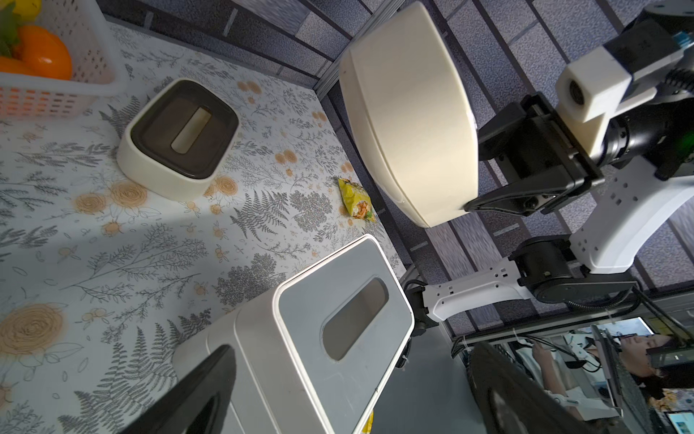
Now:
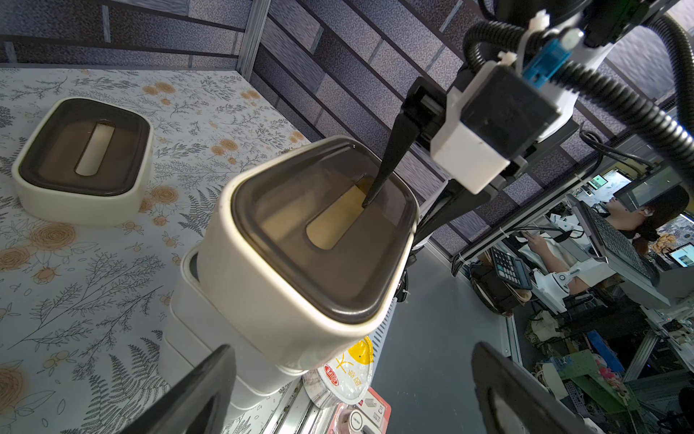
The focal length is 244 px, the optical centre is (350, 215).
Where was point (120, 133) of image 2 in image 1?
[214, 122]
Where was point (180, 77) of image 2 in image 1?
[268, 82]
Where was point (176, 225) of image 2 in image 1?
[227, 218]
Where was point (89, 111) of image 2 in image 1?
[196, 94]
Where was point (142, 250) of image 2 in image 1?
[194, 233]
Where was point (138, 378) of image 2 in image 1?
[153, 360]
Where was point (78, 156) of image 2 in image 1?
[176, 131]
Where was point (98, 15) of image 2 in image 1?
[227, 14]
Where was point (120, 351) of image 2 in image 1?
[147, 326]
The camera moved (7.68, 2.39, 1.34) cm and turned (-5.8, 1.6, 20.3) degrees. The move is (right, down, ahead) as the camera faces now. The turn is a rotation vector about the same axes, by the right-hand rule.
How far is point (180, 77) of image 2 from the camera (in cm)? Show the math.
Match in image 1: (268, 82)
Lens distortion: small, but non-square pixels can throw off triangulation
Depth by eye ≈ 65.8 cm
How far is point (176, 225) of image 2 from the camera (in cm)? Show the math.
Match in image 1: (227, 218)
Lens distortion: small
With the camera's turn undone = (227, 218) rotated by (5.8, -1.6, -20.3) degrees = (224, 238)
Disparity in x = 224 - 176 = 48 px
Pixels from centre = 224 - 350 = -126 px
Depth = (focal length × move right - pixels from centre × move ahead) / disparity = (244 × 7.68 - (-126) × 1.34) / 48 = (1873.92 - (-168.84)) / 48 = 2042.76 / 48 = 42.6 cm
